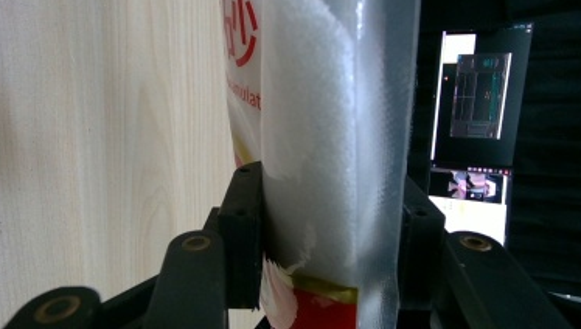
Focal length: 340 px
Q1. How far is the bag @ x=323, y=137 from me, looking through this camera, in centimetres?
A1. approximately 6.4 centimetres

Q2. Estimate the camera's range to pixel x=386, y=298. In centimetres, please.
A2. approximately 7.6 centimetres

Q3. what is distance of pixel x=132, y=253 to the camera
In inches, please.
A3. approximately 9.4 inches

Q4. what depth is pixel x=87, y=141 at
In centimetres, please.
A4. approximately 19.9 centimetres

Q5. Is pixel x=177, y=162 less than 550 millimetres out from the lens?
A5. yep

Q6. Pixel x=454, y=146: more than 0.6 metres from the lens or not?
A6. yep

